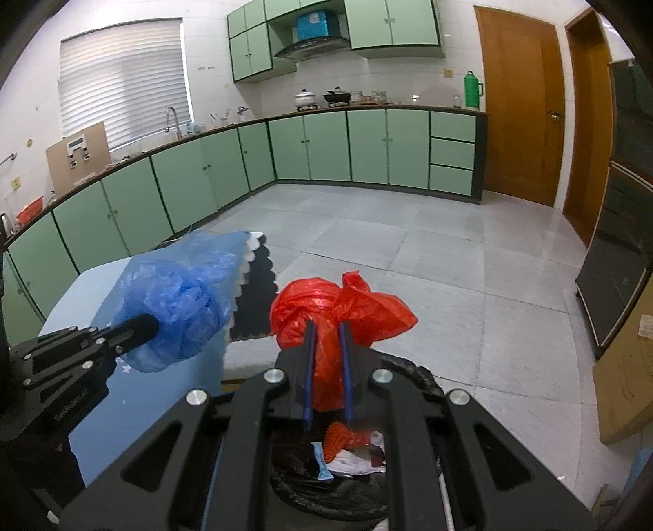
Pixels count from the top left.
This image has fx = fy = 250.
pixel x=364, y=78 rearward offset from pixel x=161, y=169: 53 cm
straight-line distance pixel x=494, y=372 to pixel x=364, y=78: 268 cm
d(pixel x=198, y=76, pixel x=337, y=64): 152 cm
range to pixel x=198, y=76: 183 cm
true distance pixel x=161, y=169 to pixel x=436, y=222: 205 cm
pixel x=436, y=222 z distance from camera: 154 cm
